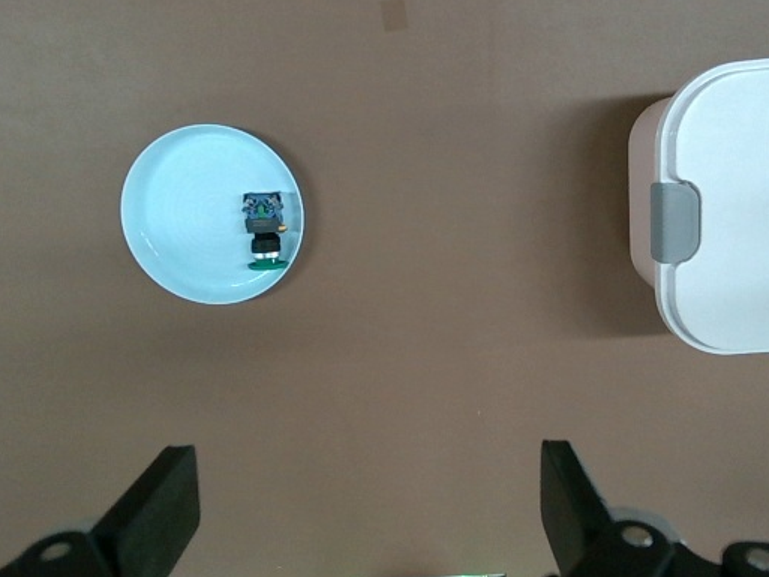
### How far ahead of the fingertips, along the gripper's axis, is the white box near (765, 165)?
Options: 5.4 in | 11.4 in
11.4 in

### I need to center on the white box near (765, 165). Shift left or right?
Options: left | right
right

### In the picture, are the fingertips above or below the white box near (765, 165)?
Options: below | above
below

